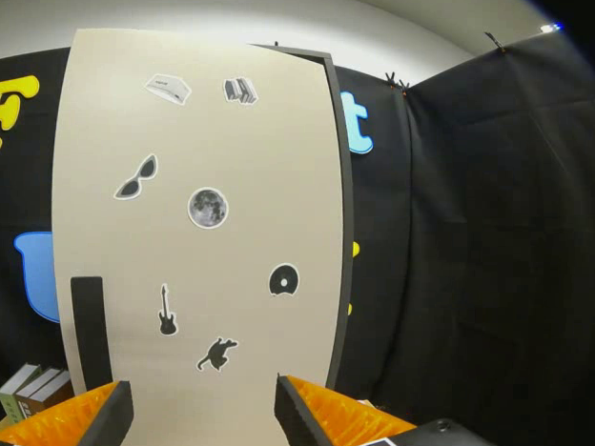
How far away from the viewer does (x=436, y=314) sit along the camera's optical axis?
926 mm

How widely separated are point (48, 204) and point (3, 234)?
7.03 inches

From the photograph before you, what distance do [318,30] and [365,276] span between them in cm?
110.9

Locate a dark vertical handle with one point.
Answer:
[91, 329]

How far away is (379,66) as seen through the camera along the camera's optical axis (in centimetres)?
117.8

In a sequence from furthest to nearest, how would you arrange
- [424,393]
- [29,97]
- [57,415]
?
[424,393]
[29,97]
[57,415]

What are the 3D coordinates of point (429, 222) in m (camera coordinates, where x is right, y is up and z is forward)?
(0.445, 0.012, 0.978)

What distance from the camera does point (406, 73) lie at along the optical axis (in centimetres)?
123.5

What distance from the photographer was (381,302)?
1.01 meters

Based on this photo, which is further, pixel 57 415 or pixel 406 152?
pixel 406 152

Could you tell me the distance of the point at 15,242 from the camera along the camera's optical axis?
0.59 metres

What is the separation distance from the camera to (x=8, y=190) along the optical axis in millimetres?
589

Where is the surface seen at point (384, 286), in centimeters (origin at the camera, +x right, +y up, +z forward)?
(30.2, -22.9, 100.7)

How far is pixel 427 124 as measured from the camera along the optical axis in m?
0.95

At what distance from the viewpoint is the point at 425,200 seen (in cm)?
98.7

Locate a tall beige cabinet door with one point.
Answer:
[202,258]

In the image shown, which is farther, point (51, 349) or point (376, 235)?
point (376, 235)

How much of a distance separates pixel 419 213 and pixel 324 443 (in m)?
1.02

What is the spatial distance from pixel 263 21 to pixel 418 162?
32.49 inches
